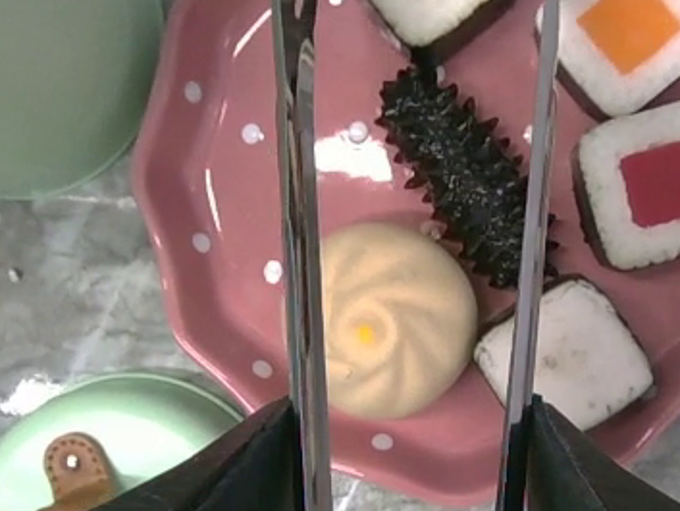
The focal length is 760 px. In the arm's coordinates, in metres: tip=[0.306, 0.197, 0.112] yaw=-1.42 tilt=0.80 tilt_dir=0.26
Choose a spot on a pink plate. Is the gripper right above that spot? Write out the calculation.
Pink plate: pixel (220, 155)
Going straight down, the gripper lands at: (447, 369)
Gap right in the image ~ -0.076 m
Gap up in the image ~ 0.065 m
Image right, in the arm's axes = (cos(yaw), sin(yaw)) = (cos(-1.42), sin(-1.42)) = (0.150, -0.989)
Image up, in the arm's axes = (-sin(yaw), cos(yaw)) = (0.989, 0.150)
Move = gap right * image right + gap up * image up = -0.076 * (0.150, -0.989) + 0.065 * (0.989, 0.150) = (0.053, 0.085) m
New position = tip + move = (0.306, 0.197) + (0.053, 0.085) = (0.359, 0.282) m
Length of the move = sqrt(0.053**2 + 0.085**2) = 0.100 m
Lined up (within 0.02 m)? 0.100 >= 0.02, so no
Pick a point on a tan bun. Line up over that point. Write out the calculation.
Tan bun: pixel (393, 321)
Going straight down, the gripper lands at: (447, 369)
Gap right in the image ~ -0.014 m
Gap up in the image ~ 0.014 m
Image right, in the arm's axes = (cos(yaw), sin(yaw)) = (cos(-1.42), sin(-1.42)) = (0.150, -0.989)
Image up, in the arm's axes = (-sin(yaw), cos(yaw)) = (0.989, 0.150)
Move = gap right * image right + gap up * image up = -0.014 * (0.150, -0.989) + 0.014 * (0.989, 0.150) = (0.012, 0.016) m
New position = tip + move = (0.306, 0.197) + (0.012, 0.016) = (0.318, 0.213) m
Length of the move = sqrt(0.012**2 + 0.016**2) = 0.02000 m
Lined up before moving (within 0.02 m)? 0.02000 >= 0.02, so no
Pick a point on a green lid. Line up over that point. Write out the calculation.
Green lid: pixel (95, 454)
Going straight down, the gripper lands at: (447, 369)
Gap right in the image ~ -0.113 m
Gap up in the image ~ -0.029 m
Image right, in the arm's axes = (cos(yaw), sin(yaw)) = (cos(-1.42), sin(-1.42)) = (0.150, -0.989)
Image up, in the arm's axes = (-sin(yaw), cos(yaw)) = (0.989, 0.150)
Move = gap right * image right + gap up * image up = -0.113 * (0.150, -0.989) + (-0.029) * (0.989, 0.150) = (-0.046, 0.107) m
New position = tip + move = (0.306, 0.197) + (-0.046, 0.107) = (0.260, 0.304) m
Length of the move = sqrt((-0.046)**2 + 0.107**2) = 0.116 m
Lined up before moving (within 0.02 m)? 0.116 >= 0.02, so no
